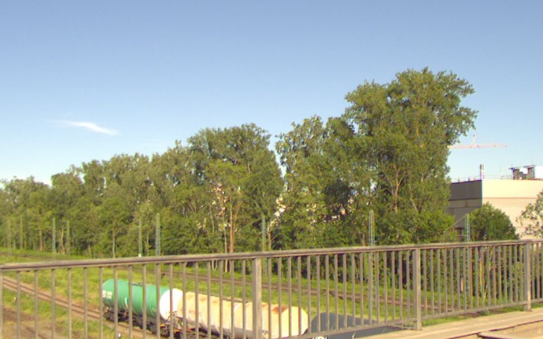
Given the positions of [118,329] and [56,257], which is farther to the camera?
[118,329]

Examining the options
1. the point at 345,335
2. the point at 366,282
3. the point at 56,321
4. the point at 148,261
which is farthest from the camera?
the point at 56,321

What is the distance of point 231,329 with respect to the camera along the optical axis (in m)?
49.9

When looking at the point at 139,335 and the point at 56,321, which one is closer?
the point at 139,335

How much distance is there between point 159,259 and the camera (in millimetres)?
5651

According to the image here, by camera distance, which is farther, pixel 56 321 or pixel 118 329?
pixel 56 321

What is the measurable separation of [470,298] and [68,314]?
226 ft

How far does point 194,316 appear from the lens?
53964mm

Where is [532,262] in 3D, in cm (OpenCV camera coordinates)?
(368, 127, 958)

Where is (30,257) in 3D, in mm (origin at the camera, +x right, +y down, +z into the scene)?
(-1781, 624, 4865)

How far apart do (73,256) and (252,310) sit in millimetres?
43877

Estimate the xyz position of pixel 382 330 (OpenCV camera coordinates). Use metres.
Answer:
(6.34, 8.84, 38.21)

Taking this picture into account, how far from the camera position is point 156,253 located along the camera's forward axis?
5.60 m

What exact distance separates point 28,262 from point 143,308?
5879 centimetres

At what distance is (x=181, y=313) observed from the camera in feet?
183

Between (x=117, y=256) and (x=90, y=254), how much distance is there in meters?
0.30

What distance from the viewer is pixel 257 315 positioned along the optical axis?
4745cm

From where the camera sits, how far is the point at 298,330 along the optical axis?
45534 millimetres

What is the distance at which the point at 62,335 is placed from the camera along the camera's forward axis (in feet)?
192

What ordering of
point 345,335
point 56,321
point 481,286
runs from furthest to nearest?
point 56,321, point 345,335, point 481,286

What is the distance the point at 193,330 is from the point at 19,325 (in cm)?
2117

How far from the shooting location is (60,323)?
65.8m

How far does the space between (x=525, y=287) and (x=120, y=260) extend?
6.25 metres
